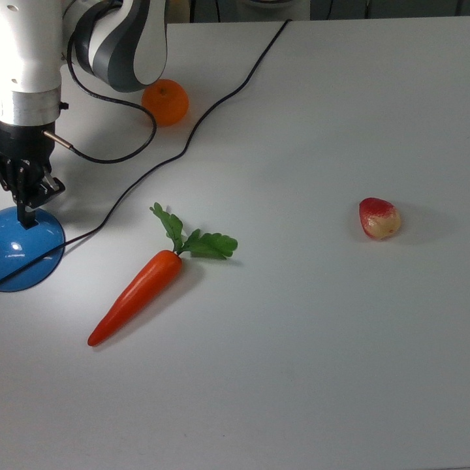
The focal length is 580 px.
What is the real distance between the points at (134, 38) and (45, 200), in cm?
26.4
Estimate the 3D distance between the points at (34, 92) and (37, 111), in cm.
2.4
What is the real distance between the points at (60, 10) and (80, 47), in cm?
5.0
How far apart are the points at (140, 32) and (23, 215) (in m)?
0.335
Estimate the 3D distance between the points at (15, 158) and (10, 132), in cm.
3.7
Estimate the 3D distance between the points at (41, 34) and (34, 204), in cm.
25.3
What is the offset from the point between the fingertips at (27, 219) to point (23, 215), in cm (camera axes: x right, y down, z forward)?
0.4, -0.5, -1.9
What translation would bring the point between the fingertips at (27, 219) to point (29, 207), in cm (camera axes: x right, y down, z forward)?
1.8, -1.6, -2.9
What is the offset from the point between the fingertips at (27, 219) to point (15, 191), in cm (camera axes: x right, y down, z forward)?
0.4, -3.9, -4.0
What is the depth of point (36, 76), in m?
0.703
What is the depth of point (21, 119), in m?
0.724
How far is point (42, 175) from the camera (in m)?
0.792
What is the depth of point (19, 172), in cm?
79.5
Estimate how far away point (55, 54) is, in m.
0.704
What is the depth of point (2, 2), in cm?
64.3
